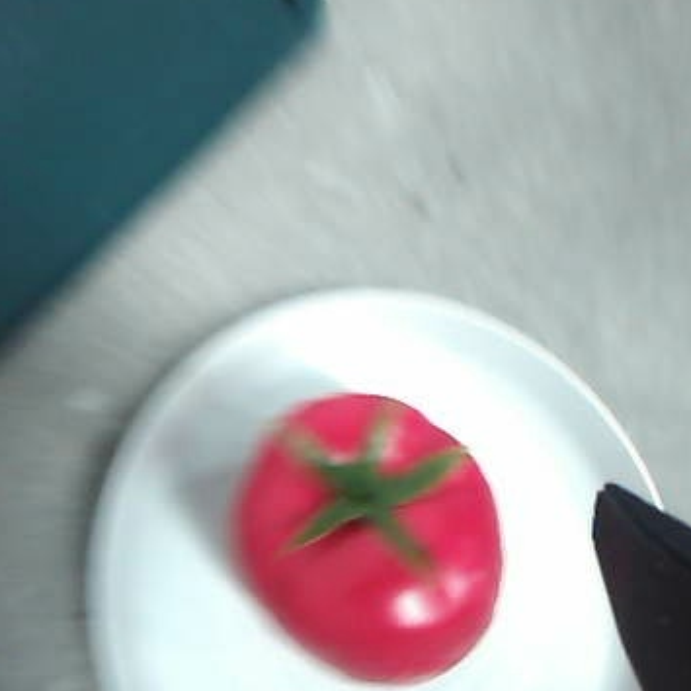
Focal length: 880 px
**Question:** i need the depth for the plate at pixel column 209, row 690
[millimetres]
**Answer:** around 272 mm

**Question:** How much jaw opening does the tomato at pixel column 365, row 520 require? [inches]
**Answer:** around 3.2 in

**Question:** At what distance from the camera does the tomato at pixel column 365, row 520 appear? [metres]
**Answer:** around 0.238 m

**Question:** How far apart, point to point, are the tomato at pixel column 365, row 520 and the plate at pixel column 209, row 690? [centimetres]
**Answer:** around 8.3 cm

